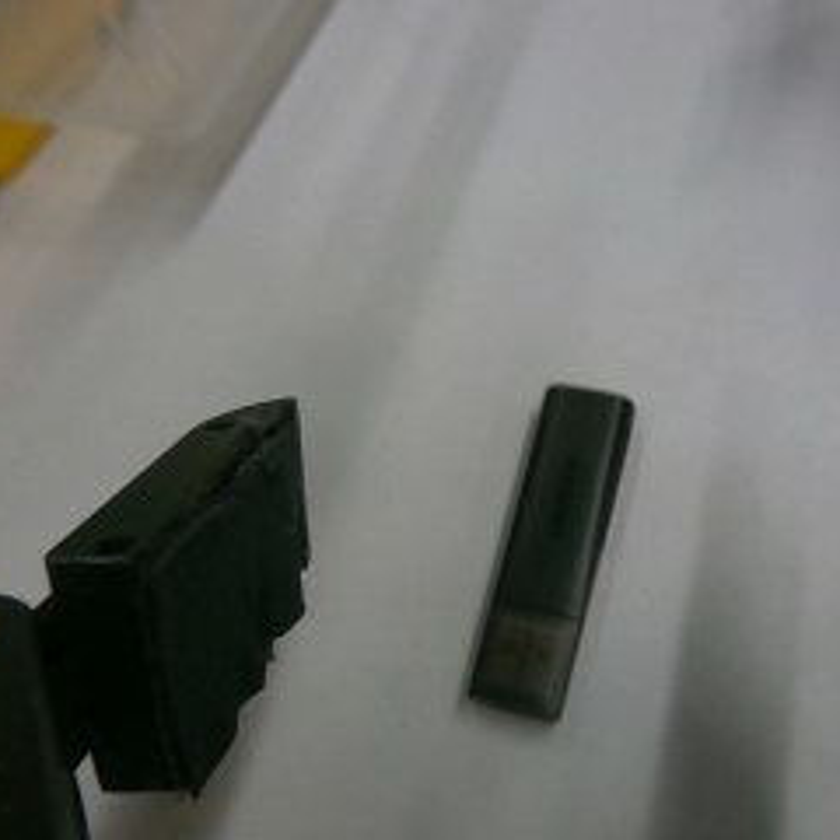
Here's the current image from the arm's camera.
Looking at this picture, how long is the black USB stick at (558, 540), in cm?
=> It's 6.1 centimetres long.
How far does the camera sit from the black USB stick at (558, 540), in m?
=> It's about 0.135 metres away.
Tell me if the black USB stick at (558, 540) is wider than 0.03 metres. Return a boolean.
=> false
